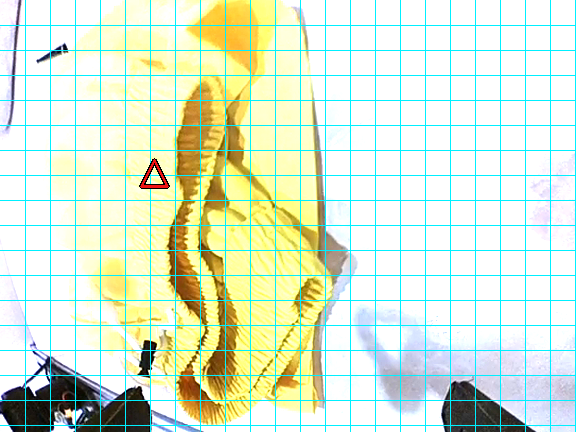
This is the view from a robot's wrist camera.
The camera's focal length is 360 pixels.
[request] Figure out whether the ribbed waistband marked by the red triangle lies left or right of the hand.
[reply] Left
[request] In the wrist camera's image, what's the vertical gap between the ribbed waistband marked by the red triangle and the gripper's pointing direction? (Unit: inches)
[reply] 1.4 inches up
